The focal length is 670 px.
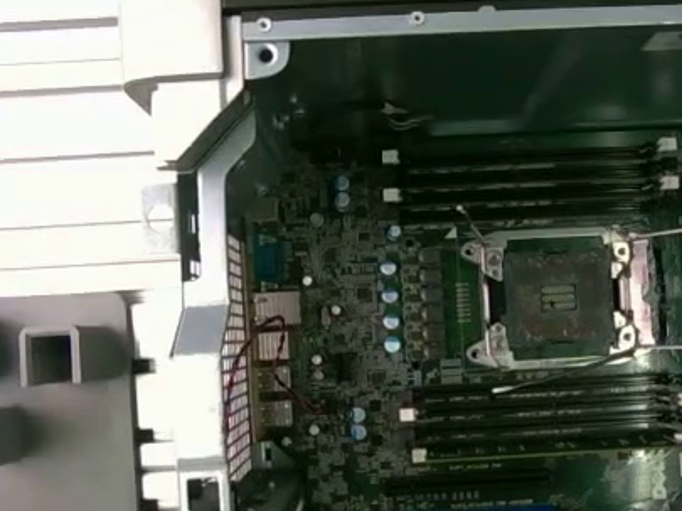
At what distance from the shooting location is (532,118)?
347 millimetres

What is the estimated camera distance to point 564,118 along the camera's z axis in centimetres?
34.9

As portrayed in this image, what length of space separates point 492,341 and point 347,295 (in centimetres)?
8.1

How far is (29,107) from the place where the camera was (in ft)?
1.34

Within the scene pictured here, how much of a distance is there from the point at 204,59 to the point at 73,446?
252 mm

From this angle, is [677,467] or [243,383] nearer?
[243,383]

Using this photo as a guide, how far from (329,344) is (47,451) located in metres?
0.17

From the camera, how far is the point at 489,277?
357 mm

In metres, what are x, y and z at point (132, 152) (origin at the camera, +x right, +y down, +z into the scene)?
(-0.119, -0.058, 0.401)

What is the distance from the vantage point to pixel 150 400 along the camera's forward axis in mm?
382

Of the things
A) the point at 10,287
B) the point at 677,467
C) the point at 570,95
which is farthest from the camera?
the point at 10,287

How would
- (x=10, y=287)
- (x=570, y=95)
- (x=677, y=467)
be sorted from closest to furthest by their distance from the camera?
1. (x=570, y=95)
2. (x=677, y=467)
3. (x=10, y=287)

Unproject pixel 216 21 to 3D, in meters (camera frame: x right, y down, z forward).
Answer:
(-0.039, -0.074, 0.224)

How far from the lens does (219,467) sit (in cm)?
20.9

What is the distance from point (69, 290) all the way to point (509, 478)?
26.8 centimetres

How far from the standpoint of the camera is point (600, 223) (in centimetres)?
35.5

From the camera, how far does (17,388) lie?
0.38 meters

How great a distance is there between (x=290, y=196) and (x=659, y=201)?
0.20m

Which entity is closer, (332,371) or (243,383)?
(243,383)

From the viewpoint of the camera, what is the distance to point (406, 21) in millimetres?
222

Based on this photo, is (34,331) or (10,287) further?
(10,287)

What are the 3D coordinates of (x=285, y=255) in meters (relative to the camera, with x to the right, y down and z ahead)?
(-0.029, 0.001, 0.366)

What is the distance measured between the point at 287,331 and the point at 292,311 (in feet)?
0.03
